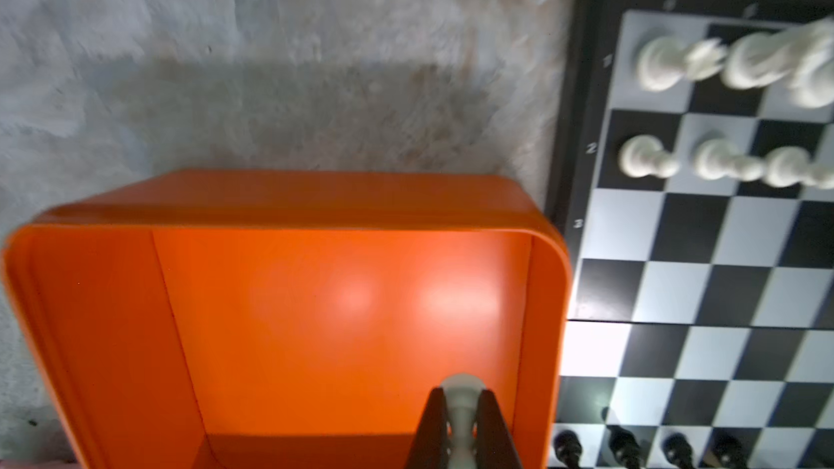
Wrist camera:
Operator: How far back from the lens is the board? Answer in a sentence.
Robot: I'd say 17.2 centimeters.
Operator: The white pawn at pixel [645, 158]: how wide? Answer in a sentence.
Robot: It's about 2.1 centimeters across.
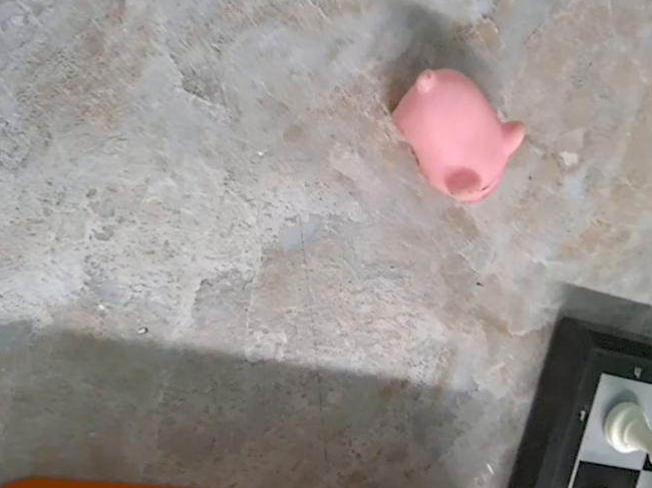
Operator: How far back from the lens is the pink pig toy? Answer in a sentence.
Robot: I'd say 21.7 centimeters.
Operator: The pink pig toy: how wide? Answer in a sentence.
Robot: It's about 4.0 centimeters across.
